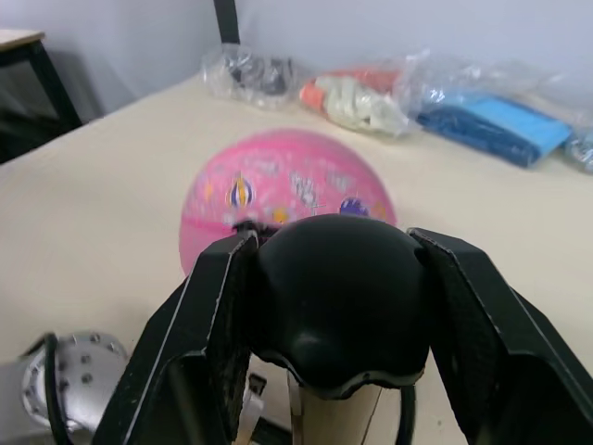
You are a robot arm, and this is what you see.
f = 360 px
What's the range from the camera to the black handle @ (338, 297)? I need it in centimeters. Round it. 7 centimeters
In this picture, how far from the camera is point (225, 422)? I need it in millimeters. 65 millimeters
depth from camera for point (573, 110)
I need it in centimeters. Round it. 53 centimeters
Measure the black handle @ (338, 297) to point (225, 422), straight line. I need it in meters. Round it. 0.03 meters
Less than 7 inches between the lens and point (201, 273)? yes
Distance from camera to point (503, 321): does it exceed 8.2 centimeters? no
